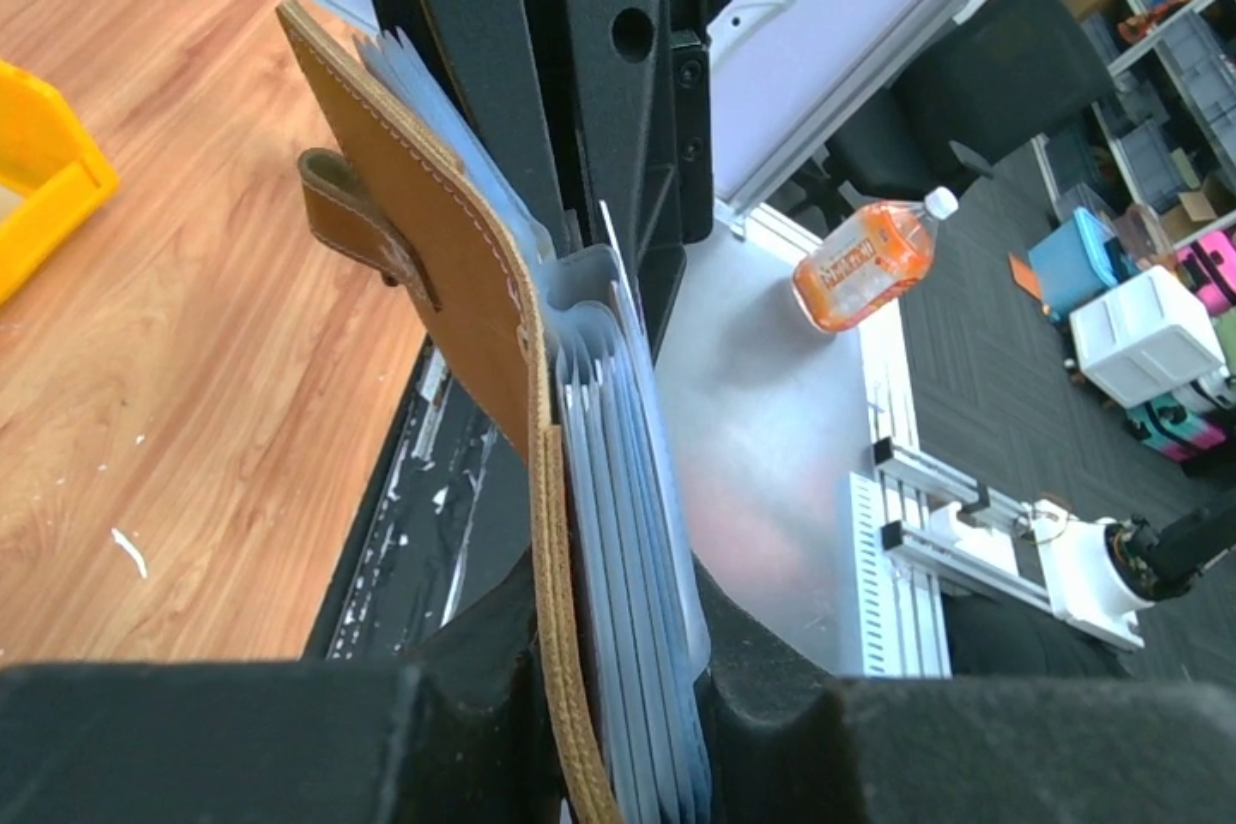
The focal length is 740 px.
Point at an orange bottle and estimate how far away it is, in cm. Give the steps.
Position in the image: (869, 261)
Edges: (852, 214), (905, 291)
Size in the image = √((905 - 852)² + (291 - 214)²) = 93 px
Real size ≈ 10.3 cm
Distance from the camera = focal length · real size / size in the image = 740 · 10.3 / 93 = 82.0 cm
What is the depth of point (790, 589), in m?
0.677
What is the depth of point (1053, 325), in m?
3.553
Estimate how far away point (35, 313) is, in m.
0.443
